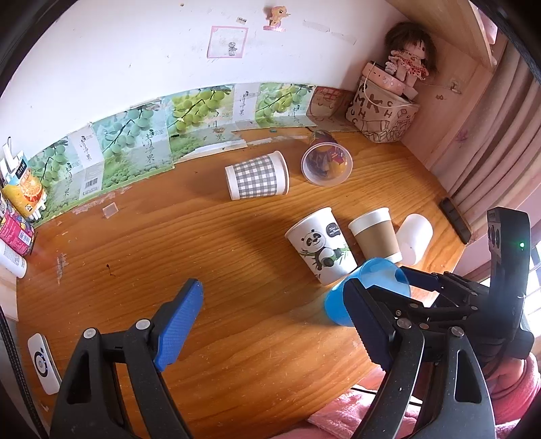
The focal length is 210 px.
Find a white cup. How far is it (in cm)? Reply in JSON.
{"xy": [414, 235], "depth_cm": 28.5}
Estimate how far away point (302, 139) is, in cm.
45.2
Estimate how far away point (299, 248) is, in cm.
25.4
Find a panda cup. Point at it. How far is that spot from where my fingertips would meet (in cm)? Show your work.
Where the fingertips would meet: pixel (270, 279), depth ≈ 13.1 cm
Panda cup: pixel (318, 239), depth ≈ 24.0 cm
Forward = object depth - fingertip depth = 24.0 - 13.1 = 10.9 cm
Right of the fingertips ≈ 5.6 cm
Down from the fingertips ≈ -1.8 cm
Distance = sqrt(forward^2 + right^2 + down^2) = sqrt(10.9^2 + 5.6^2 + (-1.8)^2) = 12.4 cm
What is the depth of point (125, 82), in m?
0.23
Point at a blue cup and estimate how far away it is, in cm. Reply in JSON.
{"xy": [378, 272], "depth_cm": 18.9}
